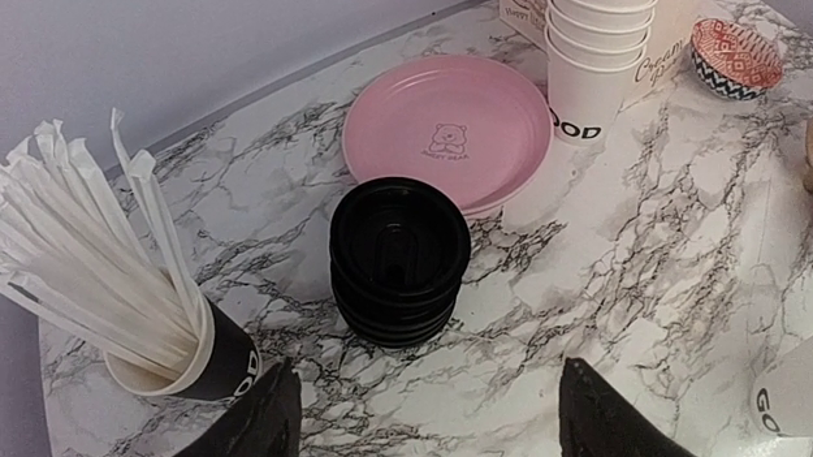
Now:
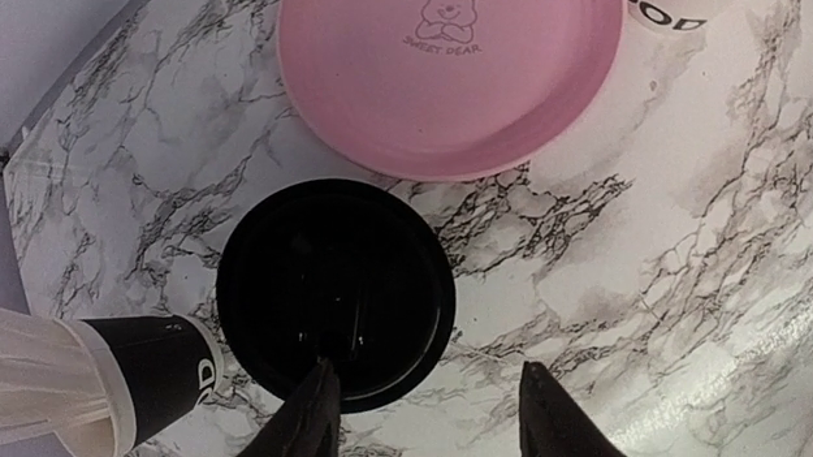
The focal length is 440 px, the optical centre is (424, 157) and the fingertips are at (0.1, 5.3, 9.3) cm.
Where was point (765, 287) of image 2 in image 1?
[672, 280]
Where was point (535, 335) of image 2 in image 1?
[515, 320]
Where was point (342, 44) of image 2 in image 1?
[382, 153]
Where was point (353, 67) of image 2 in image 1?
[389, 165]
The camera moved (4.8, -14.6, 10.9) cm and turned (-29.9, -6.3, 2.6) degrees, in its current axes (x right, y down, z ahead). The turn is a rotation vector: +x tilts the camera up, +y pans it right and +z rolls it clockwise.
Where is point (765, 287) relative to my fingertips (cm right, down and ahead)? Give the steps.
Same point in image 1: (672, 280)
Lens distortion: large, but it has little effect on this depth
With the camera's turn undone = (672, 280) rotated by (29.9, 6.3, -2.6) degrees = (741, 32)
Disparity in y = 32 − 287 = -255 px
Pixels from centre = 32 − 157 = -125 px
Depth = (focal length × move down − pixels from centre × move ahead) ÷ disparity = (440 × (-14.6) − (-125) × 10.9) ÷ (-255) = (-6424 − (-1362.5)) ÷ (-255) = -5061.5 ÷ (-255) = 19.8 cm
Right of the camera ≈ 20.2 cm
Down from the camera ≈ 7.7 cm
Offset = (right, down, depth) − fingertips = (20.2, 7.7, 19.8) − (0.1, 5.3, 9.3) = (20.1, 2.4, 10.5) cm
Between the fingers? no
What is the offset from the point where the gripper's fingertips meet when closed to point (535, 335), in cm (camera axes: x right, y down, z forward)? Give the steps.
Same point in image 1: (515, 320)
Lens distortion: large, but it has little effect on this depth
With the camera's turn undone = (515, 320) rotated by (29.9, 6.3, -2.6) degrees = (564, 79)
Disparity in y = 79 − 335 = -256 px
Pixels from centre = 79 − 157 = -78 px
Depth = (focal length × move down − pixels from centre × move ahead) ÷ disparity = (440 × (-14.6) − (-78) × 10.9) ÷ (-256) = (-6424 − (-850.2)) ÷ (-256) = -5573.8 ÷ (-256) = 21.8 cm
Right of the camera ≈ 6.0 cm
Down from the camera ≈ 9.5 cm
Offset = (right, down, depth) − fingertips = (6.0, 9.5, 21.8) − (0.1, 5.3, 9.3) = (5.9, 4.2, 12.5) cm
Between the fingers? no
